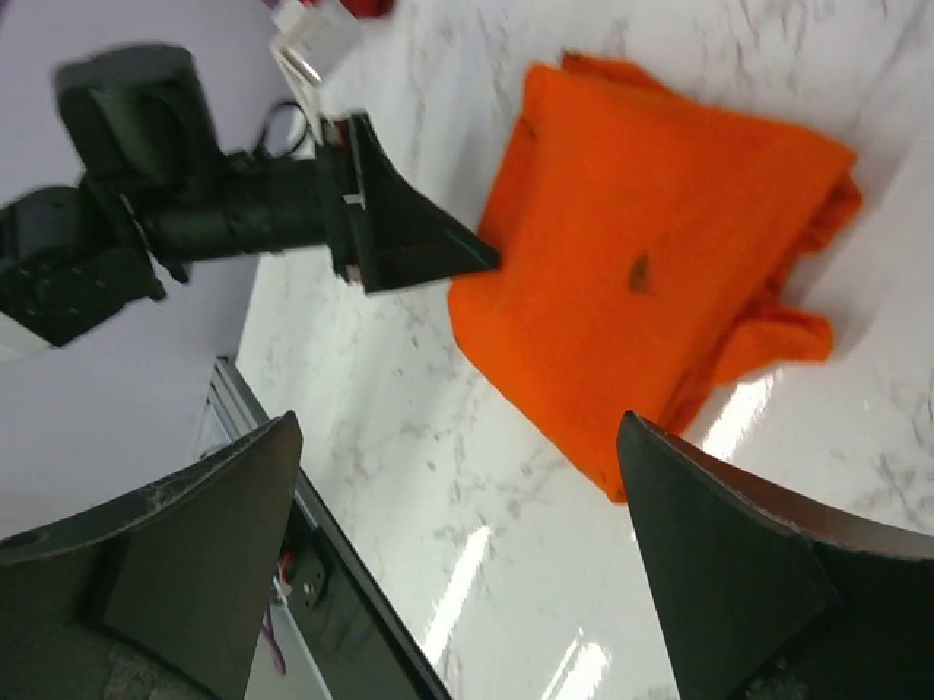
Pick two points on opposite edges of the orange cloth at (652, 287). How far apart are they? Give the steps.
Real size: about 19.9 cm
Edge pixels: (586, 474), (716, 108)
Size in the image = sqrt((716 - 586)^2 + (474 - 108)^2) = 388 px
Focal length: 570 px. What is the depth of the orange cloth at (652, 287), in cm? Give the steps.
Depth = focal length * real size / size in the image = 570 * 19.9 / 388 = 29.2 cm
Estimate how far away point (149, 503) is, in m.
0.09
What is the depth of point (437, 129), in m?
0.47
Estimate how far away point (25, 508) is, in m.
0.78
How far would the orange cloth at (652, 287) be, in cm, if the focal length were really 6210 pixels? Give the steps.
Depth = focal length * real size / size in the image = 6210 * 19.9 / 388 = 318.5 cm
